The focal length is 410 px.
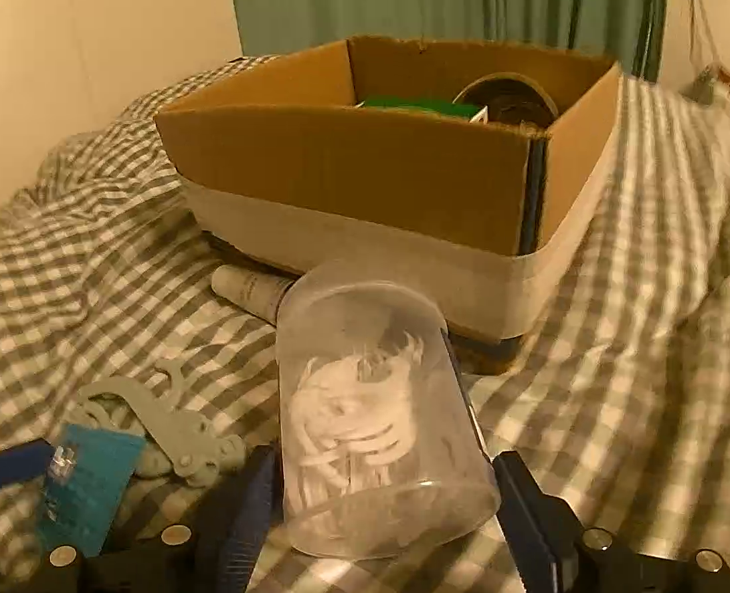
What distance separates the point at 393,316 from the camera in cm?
13.3

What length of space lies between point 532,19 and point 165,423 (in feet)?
7.757

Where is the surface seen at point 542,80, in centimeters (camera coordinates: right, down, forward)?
(11.6, -15.0, 23.4)

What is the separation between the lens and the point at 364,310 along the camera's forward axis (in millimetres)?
136

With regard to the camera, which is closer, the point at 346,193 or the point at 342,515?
the point at 342,515

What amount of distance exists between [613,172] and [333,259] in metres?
0.252

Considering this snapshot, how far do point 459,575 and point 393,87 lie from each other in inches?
12.95

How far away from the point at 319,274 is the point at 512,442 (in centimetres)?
9.5

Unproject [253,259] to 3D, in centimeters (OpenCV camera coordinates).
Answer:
(-6.6, -2.3, 23.7)

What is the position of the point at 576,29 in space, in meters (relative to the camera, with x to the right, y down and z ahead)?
(1.053, -1.444, 1.612)

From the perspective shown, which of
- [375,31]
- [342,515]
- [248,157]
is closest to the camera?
[342,515]

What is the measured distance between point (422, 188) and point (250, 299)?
12.5cm

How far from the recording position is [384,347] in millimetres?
126

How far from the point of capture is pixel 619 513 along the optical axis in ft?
0.355

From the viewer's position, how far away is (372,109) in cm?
12.2

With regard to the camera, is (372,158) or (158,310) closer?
(372,158)

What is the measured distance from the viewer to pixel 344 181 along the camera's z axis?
0.148 m

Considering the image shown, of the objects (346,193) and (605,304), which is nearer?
(346,193)

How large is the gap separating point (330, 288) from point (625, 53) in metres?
2.301

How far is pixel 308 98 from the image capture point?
29.6 centimetres

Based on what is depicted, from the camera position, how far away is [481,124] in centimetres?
10.5

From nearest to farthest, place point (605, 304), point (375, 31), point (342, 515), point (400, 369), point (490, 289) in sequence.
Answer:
point (342, 515)
point (400, 369)
point (490, 289)
point (605, 304)
point (375, 31)

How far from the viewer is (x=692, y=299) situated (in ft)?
0.599
